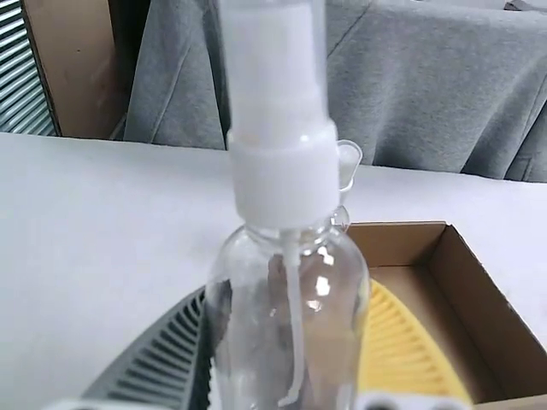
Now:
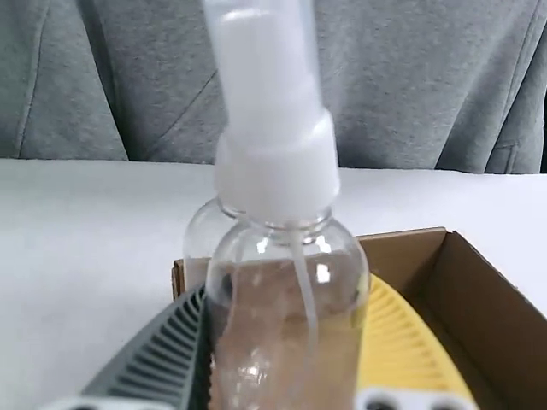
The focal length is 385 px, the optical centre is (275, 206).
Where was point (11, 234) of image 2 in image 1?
[159, 198]
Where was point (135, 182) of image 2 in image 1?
[232, 167]
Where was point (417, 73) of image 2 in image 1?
[450, 100]
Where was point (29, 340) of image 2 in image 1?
[183, 262]
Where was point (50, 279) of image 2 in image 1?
[189, 229]
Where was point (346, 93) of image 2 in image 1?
[393, 113]
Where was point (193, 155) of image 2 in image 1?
hidden
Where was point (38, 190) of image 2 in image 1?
[169, 169]
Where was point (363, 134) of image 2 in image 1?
[404, 142]
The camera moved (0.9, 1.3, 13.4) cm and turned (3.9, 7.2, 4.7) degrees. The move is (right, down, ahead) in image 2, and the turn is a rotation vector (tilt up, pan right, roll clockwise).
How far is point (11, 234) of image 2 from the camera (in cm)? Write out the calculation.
Same point in image 1: (159, 198)
Lens distortion: small
Corrected for the turn = (159, 198) rotated by (-3.9, -7.2, -4.7) degrees = (104, 237)
Shift in x = 104 - 11 = 93 px
Pixels from centre = 104 - 275 = -171 px
Depth = (focal length · move right - pixels from centre · move ahead) / shift = (385 · 0.9 - (-171) · 13.4) / 93 = (346.5 - (-2291.4)) / 93 = 2637.9 / 93 = 28.4 cm
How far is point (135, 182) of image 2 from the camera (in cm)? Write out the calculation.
Same point in image 1: (232, 167)
Lens distortion: small
Corrected for the turn = (232, 167) rotated by (-3.9, -7.2, -4.7) degrees = (180, 198)
Shift in x = 180 - 135 = 45 px
Pixels from centre = 180 - 275 = -95 px
Depth = (focal length · move right - pixels from centre · move ahead) / shift = (385 · 0.9 - (-95) · 13.4) / 45 = (346.5 - (-1273)) / 45 = 1619.5 / 45 = 36.0 cm
